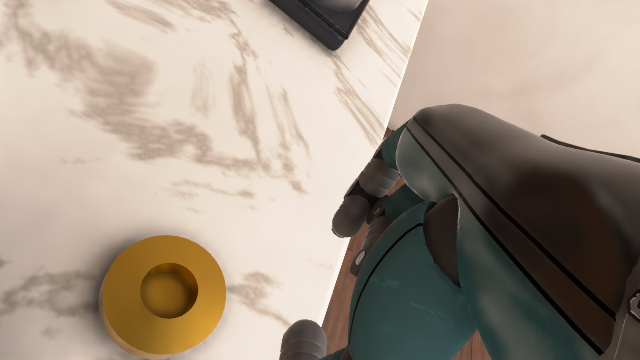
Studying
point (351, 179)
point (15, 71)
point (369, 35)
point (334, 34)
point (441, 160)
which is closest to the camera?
point (441, 160)

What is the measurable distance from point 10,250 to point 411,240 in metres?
0.221

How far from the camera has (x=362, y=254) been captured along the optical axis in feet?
0.528

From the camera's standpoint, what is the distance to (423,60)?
1807 mm

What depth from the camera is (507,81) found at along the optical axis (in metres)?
1.757

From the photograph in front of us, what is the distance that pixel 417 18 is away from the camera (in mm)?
661

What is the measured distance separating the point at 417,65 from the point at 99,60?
1.698 metres

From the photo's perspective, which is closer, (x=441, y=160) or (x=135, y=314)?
(x=441, y=160)

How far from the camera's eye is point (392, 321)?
0.301 feet

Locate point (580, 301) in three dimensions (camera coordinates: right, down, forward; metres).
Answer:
(0.035, 0.016, 0.054)

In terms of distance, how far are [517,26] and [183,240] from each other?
1.718 meters

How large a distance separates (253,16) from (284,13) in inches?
1.77

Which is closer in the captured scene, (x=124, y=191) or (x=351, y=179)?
(x=124, y=191)

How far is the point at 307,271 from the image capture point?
30.8cm

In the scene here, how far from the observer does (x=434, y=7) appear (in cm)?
164.5

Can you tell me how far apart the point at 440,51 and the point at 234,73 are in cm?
157.7

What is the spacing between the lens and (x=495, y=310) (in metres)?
0.067

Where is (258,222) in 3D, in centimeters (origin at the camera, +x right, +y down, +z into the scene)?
(-4.6, 3.2, 30.6)

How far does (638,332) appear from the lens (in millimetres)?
45

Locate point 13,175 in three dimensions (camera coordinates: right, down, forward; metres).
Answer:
(-0.173, -0.003, 0.232)

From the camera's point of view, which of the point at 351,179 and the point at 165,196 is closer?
the point at 165,196

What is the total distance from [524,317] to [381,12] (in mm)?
602

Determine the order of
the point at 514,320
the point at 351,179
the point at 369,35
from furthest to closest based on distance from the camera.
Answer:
1. the point at 369,35
2. the point at 351,179
3. the point at 514,320
